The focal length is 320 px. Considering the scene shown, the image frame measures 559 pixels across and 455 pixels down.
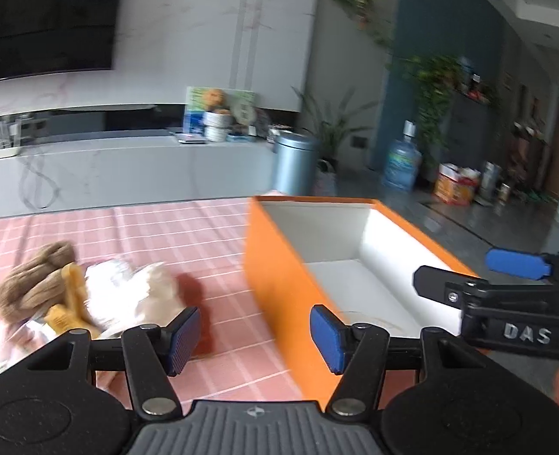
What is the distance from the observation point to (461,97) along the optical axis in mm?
2343

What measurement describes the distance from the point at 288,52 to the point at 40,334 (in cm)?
201.9

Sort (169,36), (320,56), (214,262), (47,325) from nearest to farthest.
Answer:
(47,325) < (214,262) < (169,36) < (320,56)

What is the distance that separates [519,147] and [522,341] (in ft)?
17.590

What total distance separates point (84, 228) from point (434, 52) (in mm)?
3022

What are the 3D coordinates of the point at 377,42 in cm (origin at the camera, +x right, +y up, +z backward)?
(76.7, 140.8, -208.9)

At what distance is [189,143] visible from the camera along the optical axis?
62.51 inches

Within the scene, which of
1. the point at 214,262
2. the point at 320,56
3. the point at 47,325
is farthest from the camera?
the point at 320,56

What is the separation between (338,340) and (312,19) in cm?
219.0

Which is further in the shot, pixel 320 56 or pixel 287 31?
pixel 320 56

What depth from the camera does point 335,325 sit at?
0.364 ft

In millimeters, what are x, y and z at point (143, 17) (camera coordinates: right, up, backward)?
(-695, 1120, -1330)

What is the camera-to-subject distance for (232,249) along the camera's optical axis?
0.517 metres

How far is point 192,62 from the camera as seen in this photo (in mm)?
1583

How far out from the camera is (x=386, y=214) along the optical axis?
47.7 cm

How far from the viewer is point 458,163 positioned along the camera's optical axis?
2.667 m

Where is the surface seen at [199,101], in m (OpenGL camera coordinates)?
(-0.438, 0.709, -1.679)

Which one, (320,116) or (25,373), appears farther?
(320,116)

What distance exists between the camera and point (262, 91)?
73.47 inches

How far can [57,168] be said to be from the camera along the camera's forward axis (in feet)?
4.094

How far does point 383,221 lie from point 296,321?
0.258m

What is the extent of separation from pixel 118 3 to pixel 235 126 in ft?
3.183

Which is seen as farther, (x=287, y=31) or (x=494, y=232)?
(x=494, y=232)
